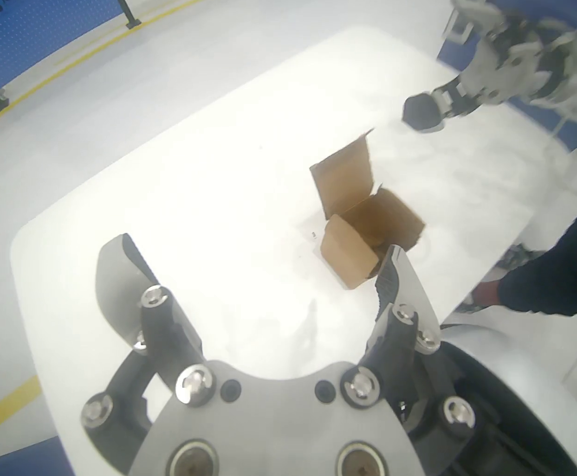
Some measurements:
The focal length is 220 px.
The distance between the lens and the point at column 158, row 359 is 6.3 centimeters.
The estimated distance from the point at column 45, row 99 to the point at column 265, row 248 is 282.3 centimeters.
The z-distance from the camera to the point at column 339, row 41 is 54.1 centimeters.
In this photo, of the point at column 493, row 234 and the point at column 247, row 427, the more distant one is the point at column 493, row 234.
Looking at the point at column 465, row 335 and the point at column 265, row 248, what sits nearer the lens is the point at column 265, row 248.
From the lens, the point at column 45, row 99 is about 169.9 centimeters away.
